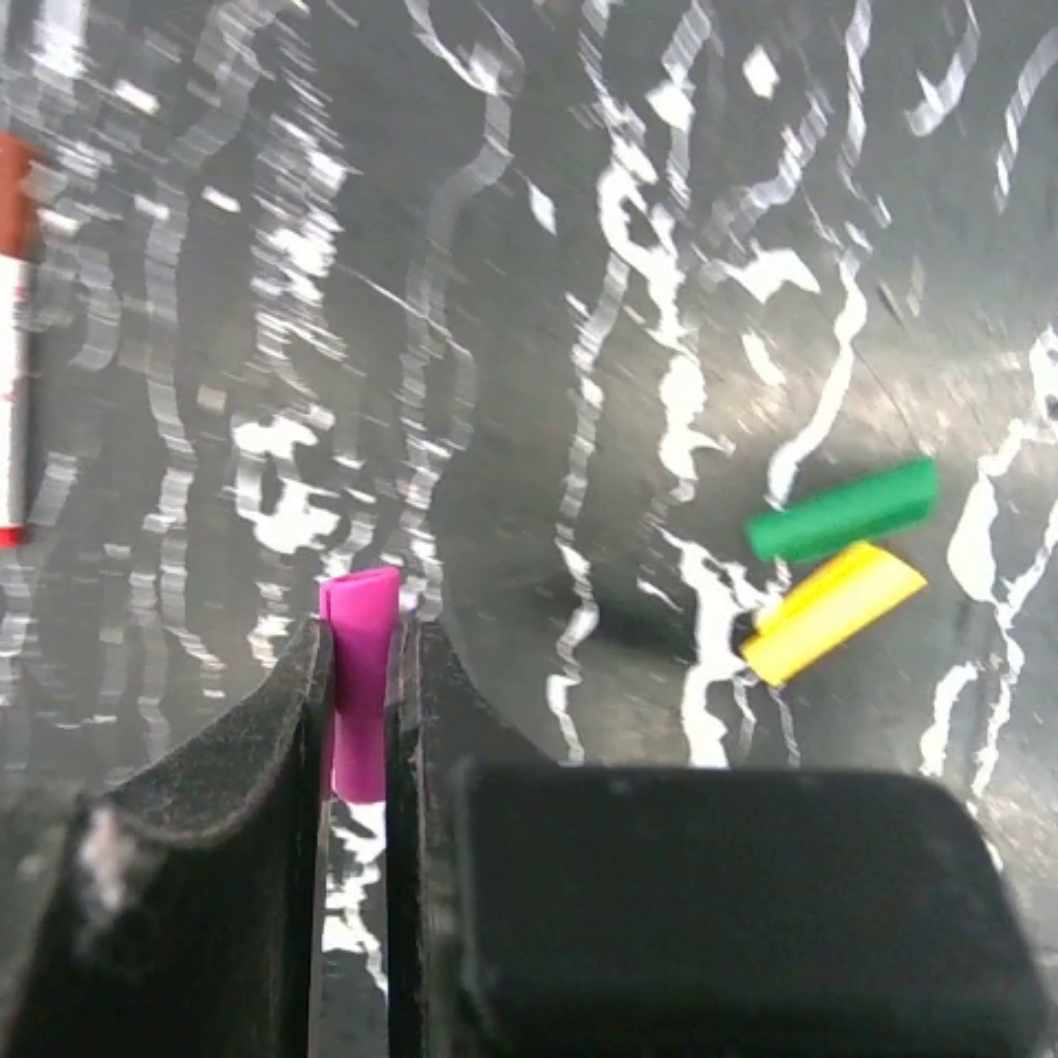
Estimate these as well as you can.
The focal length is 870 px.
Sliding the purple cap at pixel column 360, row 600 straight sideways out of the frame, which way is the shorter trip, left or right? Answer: Left
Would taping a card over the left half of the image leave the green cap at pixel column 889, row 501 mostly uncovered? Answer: Yes
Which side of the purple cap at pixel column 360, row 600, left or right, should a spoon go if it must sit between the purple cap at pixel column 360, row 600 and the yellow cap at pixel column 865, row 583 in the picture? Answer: Right
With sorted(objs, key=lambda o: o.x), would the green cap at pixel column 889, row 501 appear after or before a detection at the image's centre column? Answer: After
